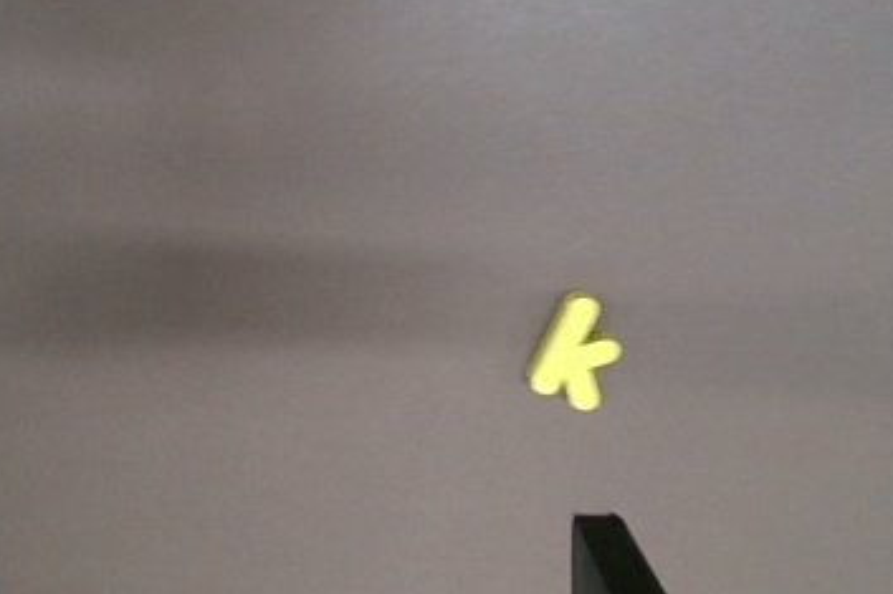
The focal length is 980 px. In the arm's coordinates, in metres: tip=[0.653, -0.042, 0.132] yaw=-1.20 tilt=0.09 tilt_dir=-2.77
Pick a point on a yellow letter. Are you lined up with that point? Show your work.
Yellow letter: pixel (572, 350)
Going straight down, the gripper lands at: (309, 281)
Gap right in the image ≈ 0.080 m
Gap up in the image ≈ -0.021 m
Image right, in the arm's axes = (cos(yaw), sin(yaw)) = (cos(-1.20), sin(-1.20)) = (0.362, -0.932)
Image up, in the arm's axes = (-sin(yaw), cos(yaw)) = (0.932, 0.362)
Move = gap right · image right + gap up · image up = 0.080 · (0.362, -0.932) + (-0.021) · (0.932, 0.362) = (0.009, -0.082) m
Goal = tip + move = (0.653, -0.042) + (0.009, -0.082) = (0.662, -0.124) m
Distance to move = √(0.009² + (-0.082)²) = 0.082 m
Lined up (within 0.02 m)? 0.082 ≥ 0.02, so no
